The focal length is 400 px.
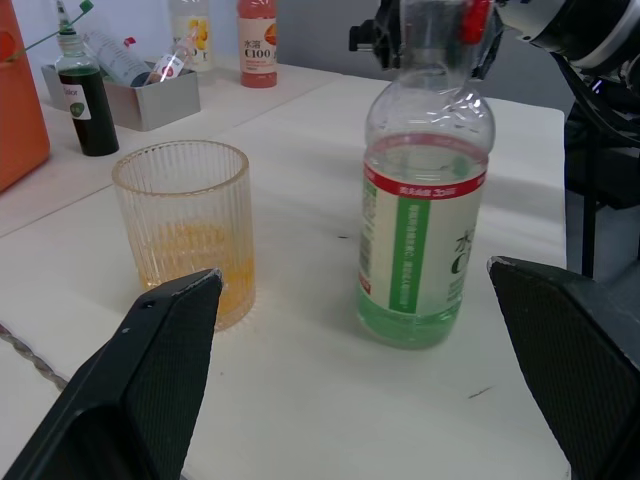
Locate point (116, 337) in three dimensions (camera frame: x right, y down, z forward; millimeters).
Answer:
(-35, 17, 67)

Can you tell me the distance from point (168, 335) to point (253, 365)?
0.504ft

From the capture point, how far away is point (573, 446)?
0.068m

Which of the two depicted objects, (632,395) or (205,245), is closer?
(632,395)

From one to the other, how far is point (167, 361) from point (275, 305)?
18.6 centimetres

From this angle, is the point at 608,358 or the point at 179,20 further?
the point at 179,20

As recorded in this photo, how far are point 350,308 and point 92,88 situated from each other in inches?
13.54

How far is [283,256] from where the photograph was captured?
0.969ft

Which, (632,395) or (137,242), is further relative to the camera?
(137,242)

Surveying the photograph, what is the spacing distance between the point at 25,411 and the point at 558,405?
0.739ft

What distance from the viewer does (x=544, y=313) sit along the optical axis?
0.257 ft

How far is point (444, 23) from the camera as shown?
164 mm

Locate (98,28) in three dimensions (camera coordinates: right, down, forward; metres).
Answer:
(-0.298, -0.283, 0.524)

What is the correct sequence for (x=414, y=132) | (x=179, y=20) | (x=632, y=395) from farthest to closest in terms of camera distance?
(x=179, y=20) → (x=414, y=132) → (x=632, y=395)

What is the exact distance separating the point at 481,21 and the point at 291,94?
0.516 meters

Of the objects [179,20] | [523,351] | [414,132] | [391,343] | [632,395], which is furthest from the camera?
[179,20]

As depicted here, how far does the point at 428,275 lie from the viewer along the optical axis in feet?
0.659

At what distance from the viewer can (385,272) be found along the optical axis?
0.208 m

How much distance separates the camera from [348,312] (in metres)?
0.250

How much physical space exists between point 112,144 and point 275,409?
36.4cm

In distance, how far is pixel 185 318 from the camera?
7.8cm

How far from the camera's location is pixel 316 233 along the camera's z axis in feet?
1.056

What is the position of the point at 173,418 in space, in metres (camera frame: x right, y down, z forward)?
(-0.026, 0.032, 0.069)
